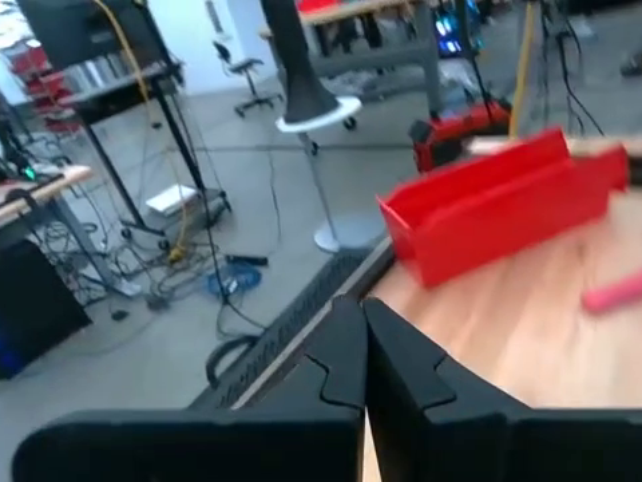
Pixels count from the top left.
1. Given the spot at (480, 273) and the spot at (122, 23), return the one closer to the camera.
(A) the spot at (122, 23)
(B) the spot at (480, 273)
(B) the spot at (480, 273)
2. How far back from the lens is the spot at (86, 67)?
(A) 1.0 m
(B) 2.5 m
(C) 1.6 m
(B) 2.5 m
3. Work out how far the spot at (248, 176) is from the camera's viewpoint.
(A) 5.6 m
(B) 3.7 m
(B) 3.7 m
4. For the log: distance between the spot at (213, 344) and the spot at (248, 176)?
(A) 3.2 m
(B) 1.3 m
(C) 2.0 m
(C) 2.0 m
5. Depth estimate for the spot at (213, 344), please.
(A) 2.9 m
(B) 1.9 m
(B) 1.9 m
